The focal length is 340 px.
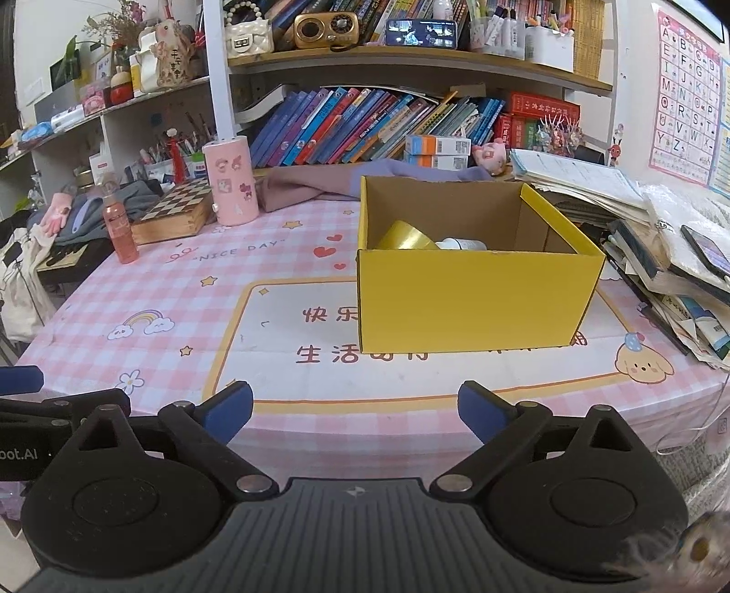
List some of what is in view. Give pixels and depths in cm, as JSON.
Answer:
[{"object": "wooden chess box", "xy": [174, 212], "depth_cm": 56.7}, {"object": "pink checked tablecloth", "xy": [174, 292], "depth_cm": 43.8}, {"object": "yellow tape roll", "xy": [404, 237], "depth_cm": 36.1}, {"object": "pink spray bottle", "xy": [120, 228], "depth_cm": 48.5}, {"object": "pink cylinder", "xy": [231, 180], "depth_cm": 55.5}, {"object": "open yellow cardboard box", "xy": [470, 301], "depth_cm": 29.2}]

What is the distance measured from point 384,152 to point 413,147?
96 millimetres

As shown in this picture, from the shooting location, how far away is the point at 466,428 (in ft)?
0.865

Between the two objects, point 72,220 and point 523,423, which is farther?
point 72,220

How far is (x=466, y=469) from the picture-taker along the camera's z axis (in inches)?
2.36

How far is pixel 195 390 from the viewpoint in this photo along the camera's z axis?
303mm

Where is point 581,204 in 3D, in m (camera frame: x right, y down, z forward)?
(0.416, -0.183, 0.504)

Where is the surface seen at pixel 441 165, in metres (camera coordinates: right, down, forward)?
(0.199, -0.314, 0.713)

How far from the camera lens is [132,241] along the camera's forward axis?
518mm

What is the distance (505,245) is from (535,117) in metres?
0.492

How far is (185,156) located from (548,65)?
3.184ft

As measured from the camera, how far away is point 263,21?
0.519 metres

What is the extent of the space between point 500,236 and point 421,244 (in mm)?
190

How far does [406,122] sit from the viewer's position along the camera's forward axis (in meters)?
0.711

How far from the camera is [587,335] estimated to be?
338 mm

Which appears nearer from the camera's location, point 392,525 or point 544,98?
point 392,525

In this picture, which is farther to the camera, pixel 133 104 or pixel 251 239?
pixel 133 104

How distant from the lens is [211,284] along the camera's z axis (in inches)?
17.74
